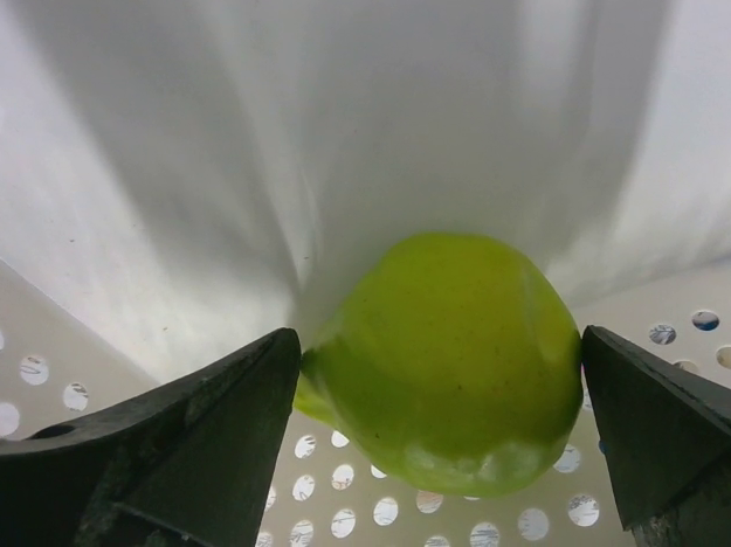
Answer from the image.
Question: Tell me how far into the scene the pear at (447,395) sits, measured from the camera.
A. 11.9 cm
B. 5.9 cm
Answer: A. 11.9 cm

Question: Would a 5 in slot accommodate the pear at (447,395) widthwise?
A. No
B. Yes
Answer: B. Yes

